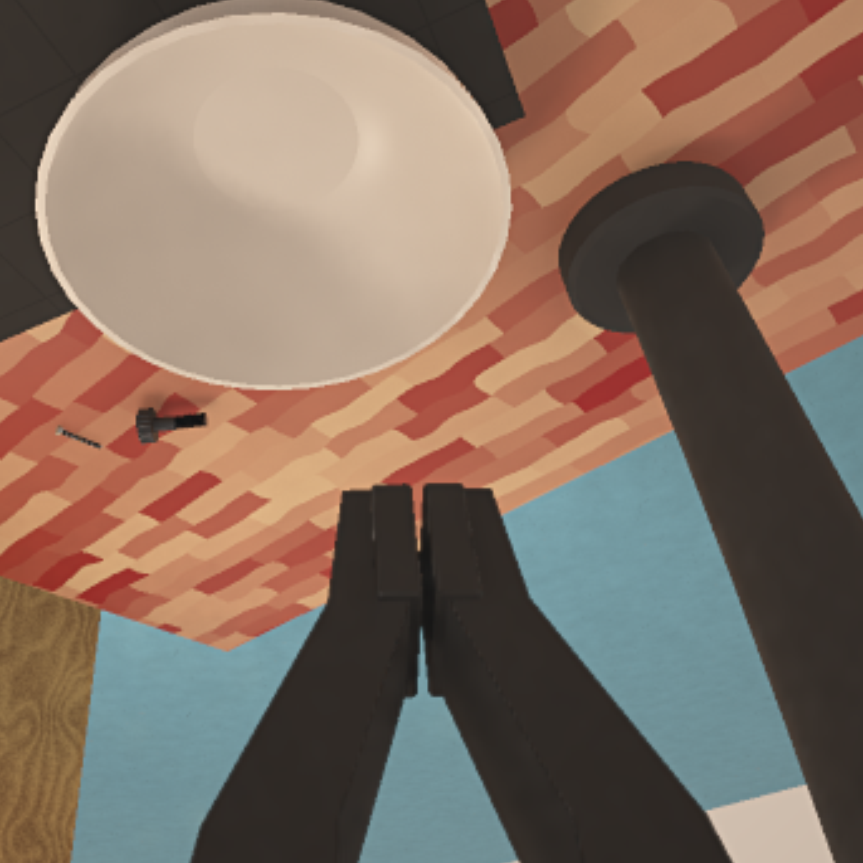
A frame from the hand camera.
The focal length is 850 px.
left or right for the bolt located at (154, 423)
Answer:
For the bolt located at (154, 423), it's left.
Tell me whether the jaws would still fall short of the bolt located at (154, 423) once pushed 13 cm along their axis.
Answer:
Yes.
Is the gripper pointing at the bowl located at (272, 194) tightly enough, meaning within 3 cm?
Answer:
No.
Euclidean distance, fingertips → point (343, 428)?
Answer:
36.4 cm in a straight line.
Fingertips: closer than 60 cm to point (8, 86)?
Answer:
Yes.
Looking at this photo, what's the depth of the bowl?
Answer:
Roughly 36.0 cm from the viewpoint.
